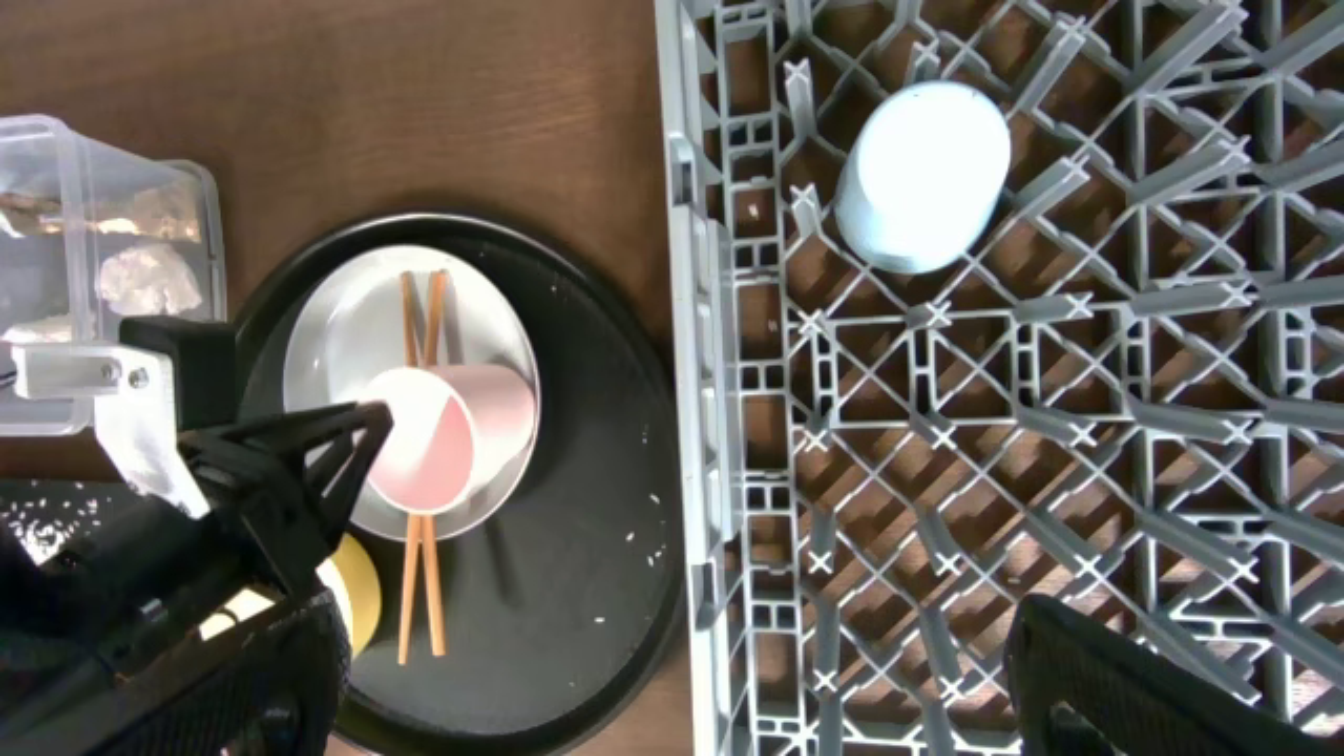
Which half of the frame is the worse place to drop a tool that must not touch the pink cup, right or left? Left
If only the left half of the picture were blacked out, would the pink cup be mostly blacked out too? Yes
